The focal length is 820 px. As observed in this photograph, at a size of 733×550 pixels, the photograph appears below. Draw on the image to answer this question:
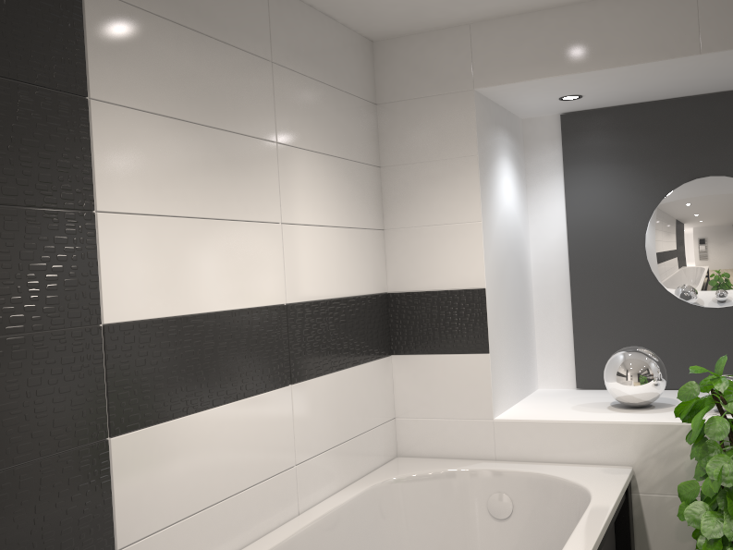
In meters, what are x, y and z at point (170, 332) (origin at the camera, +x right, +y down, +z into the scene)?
(-0.54, 0.16, 2.26)

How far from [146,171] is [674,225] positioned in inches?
104

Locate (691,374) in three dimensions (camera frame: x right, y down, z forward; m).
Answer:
(1.55, 0.48, 3.89)

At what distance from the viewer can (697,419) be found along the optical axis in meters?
2.79

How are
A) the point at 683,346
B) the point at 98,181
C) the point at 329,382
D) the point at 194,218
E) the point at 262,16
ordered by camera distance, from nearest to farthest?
the point at 98,181
the point at 194,218
the point at 262,16
the point at 329,382
the point at 683,346

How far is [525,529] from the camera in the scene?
3229 millimetres

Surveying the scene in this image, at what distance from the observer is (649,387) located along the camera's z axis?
3.42m

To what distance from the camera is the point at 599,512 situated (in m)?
2.65

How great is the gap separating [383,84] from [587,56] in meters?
0.89

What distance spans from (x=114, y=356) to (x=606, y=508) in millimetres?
1653

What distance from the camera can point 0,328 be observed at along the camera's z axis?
1.74 metres

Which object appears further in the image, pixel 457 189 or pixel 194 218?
pixel 457 189

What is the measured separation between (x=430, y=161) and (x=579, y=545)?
70.2 inches

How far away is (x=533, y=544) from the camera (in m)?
3.20

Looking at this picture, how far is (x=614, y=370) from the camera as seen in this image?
348 centimetres

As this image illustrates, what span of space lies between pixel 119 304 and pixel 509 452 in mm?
1947

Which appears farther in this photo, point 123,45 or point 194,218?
point 194,218

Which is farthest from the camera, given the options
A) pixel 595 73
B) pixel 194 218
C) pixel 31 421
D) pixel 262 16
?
pixel 595 73

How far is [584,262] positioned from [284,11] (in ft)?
6.59

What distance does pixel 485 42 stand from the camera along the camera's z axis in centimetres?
343

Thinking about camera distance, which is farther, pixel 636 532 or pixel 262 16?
pixel 636 532

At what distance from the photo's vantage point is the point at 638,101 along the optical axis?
3932 mm

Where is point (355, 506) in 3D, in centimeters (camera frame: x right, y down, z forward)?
(-4, 85, 303)
